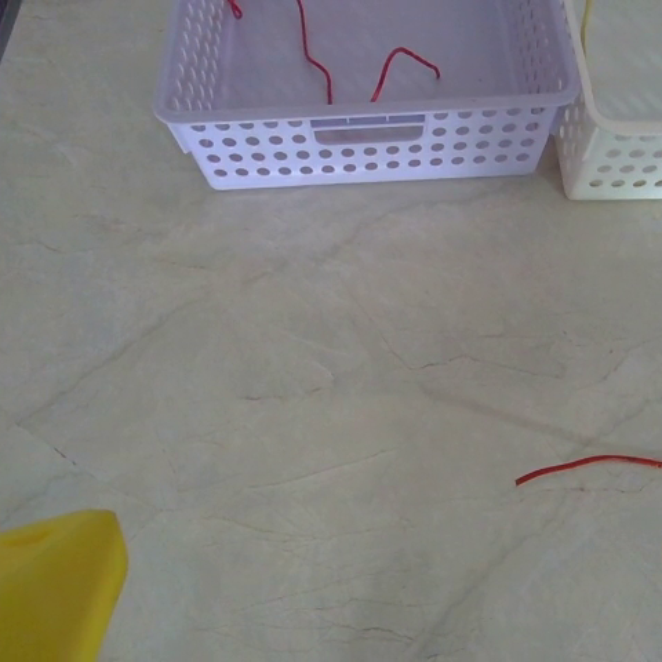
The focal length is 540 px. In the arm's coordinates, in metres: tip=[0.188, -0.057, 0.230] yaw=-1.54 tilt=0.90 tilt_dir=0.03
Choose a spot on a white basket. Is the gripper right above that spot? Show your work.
White basket: at (240, 97)
Going straight down, the gripper lands at: (392, 571)
Offset right in the image: about -0.117 m
Offset up in the image: about 0.344 m
Image right, in the arm's axes = (cos(yaw), sin(yaw)) = (cos(-1.54), sin(-1.54)) = (0.031, -1.000)
Image up, in the arm's axes = (-sin(yaw), cos(yaw)) = (1.000, 0.031)
Move = offset right * image right + offset up * image up = -0.117 * (0.031, -1.000) + 0.344 * (1.000, 0.031) = (0.340, 0.128) m
Target = tip + move = (0.188, -0.057) + (0.340, 0.128) = (0.528, 0.071) m
Length of the move = sqrt(0.340^2 + 0.128^2) = 0.363 m
Lined up (within 0.02 m)? 0.363 >= 0.02, so no
